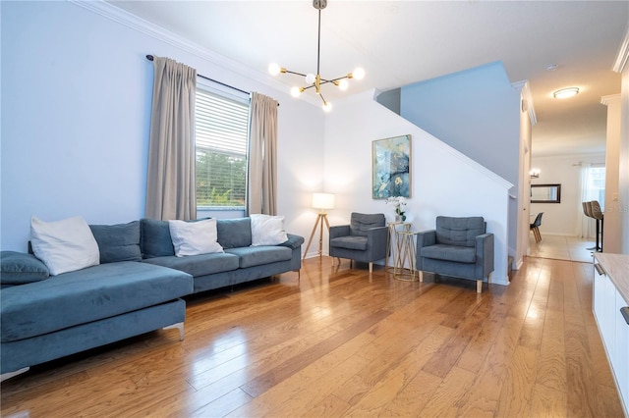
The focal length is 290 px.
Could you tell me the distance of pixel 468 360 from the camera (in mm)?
1923

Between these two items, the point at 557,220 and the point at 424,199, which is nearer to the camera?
the point at 424,199

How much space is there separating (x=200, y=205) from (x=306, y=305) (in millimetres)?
1996

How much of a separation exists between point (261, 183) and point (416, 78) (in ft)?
9.92

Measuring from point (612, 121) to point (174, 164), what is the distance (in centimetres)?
716

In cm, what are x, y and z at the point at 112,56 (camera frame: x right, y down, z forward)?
(-213, -161, 306)

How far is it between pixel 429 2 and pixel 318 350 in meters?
3.34

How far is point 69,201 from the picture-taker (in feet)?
9.18

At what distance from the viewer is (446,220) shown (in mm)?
4035

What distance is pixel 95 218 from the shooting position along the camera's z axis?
2971 millimetres

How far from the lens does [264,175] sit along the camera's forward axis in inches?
178

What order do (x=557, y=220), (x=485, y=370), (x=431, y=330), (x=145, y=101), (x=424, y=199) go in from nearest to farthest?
1. (x=485, y=370)
2. (x=431, y=330)
3. (x=145, y=101)
4. (x=424, y=199)
5. (x=557, y=220)

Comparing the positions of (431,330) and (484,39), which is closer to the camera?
(431,330)

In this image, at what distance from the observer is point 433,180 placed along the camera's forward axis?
4422 mm

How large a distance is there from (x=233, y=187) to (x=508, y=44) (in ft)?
13.3

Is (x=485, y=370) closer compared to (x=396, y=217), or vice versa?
(x=485, y=370)

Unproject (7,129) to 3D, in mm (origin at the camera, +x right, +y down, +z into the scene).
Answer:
(-2615, -682, 2467)

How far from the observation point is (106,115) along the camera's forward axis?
303 cm

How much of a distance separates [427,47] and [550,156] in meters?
9.46

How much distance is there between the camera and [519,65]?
405 centimetres

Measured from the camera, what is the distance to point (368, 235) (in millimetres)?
4293

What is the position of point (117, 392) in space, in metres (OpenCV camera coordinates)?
(-1.07, 1.00, 1.58)

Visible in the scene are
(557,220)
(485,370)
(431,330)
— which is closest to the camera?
(485,370)
